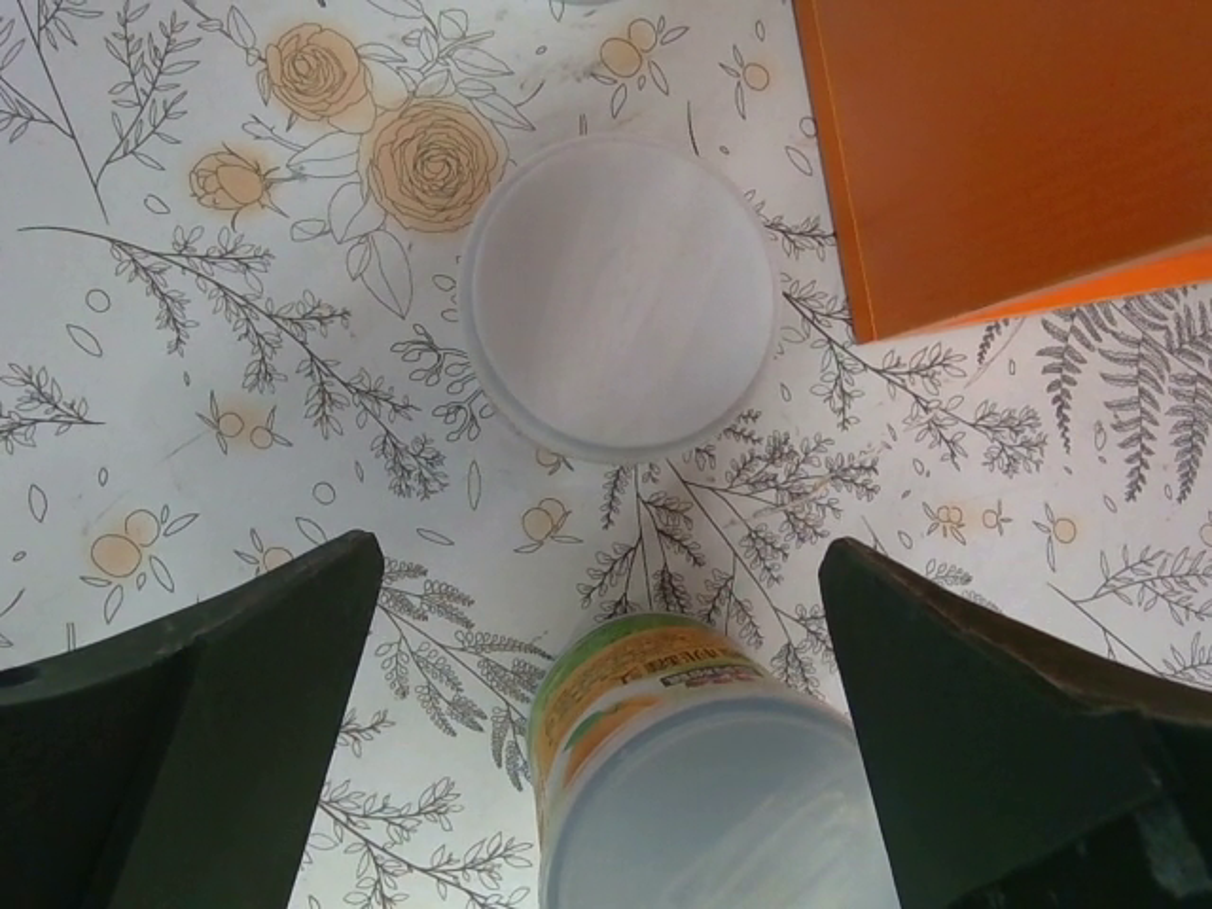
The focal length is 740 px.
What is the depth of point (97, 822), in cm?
7.1
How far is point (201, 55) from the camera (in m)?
0.20
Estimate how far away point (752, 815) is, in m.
0.13
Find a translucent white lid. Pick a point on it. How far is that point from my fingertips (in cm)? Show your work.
Where the fingertips would meet: at (591, 557), depth ≈ 14.9 cm
Translucent white lid: at (616, 285), depth ≈ 14.3 cm
Forward = object depth − fingertip depth = 14.3 − 14.9 = -0.6 cm
Right of the fingertips ≈ 0.5 cm
Down from the fingertips ≈ -5.3 cm
Total distance = √(forward² + right² + down²) = √((-0.6)² + 0.5² + (-5.3)²) = 5.4 cm
